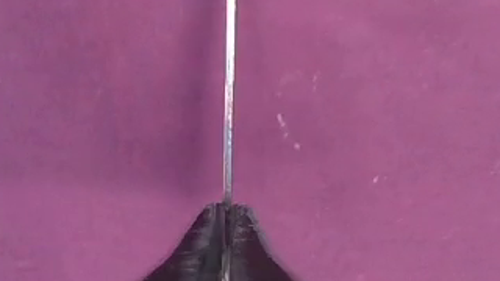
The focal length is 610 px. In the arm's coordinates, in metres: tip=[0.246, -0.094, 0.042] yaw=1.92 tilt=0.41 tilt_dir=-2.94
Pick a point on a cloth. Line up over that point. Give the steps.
Cloth: pixel (494, 88)
Where the gripper would land: (227, 161)
Offset right in the picture ≈ 0.075 m
Offset up in the picture ≈ 0.019 m
Picture right, in the arm's axes = (cos(yaw), sin(yaw)) = (cos(1.92), sin(1.92)) = (-0.342, 0.940)
Picture up, in the arm's axes = (-sin(yaw), cos(yaw)) = (-0.940, -0.342)
Move = offset right × picture right + offset up × picture up = 0.075 × (-0.342, 0.940) + 0.019 × (-0.940, -0.342) = (-0.044, 0.064) m
Target = tip + move = (0.246, -0.094) + (-0.044, 0.064) = (0.202, -0.030) m
Length of the move = √((-0.044)² + 0.064²) = 0.078 m
Lined up to begin with (within 0.02 m)? 0.078 ≥ 0.02, so no
